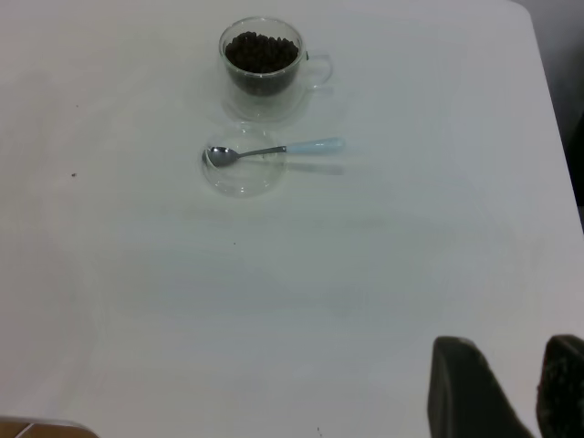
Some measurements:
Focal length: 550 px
[request] Estimate the distance from the camera to the coffee cup at (264, 67). Use centimetres. Just the number.
[reply] 57.3
[request] Could you check if the spot at pixel (25, 304) is closer to the camera than 100 centimetres? (Y/N)
[reply] Y
[request] quick check: the spot at pixel (294, 271) or the spot at pixel (78, 127) closer to cam?
[reply] spot at pixel (294, 271)
[request] How far into the scene is the spot at pixel (325, 130), counting from the camera, in centimetres? Just the number.
[reply] 60.9
[request] distance camera the spot at pixel (188, 370)
Use centimetres. Just the number.
[reply] 47.2
[request] Which of the spot at pixel (468, 93) or the spot at pixel (21, 234) is the shorter distance from the camera?
[reply] spot at pixel (21, 234)
[request] What's the distance between the spot at pixel (21, 234) and the coffee cup at (264, 67), in centimetres? Just the number.
[reply] 28.9
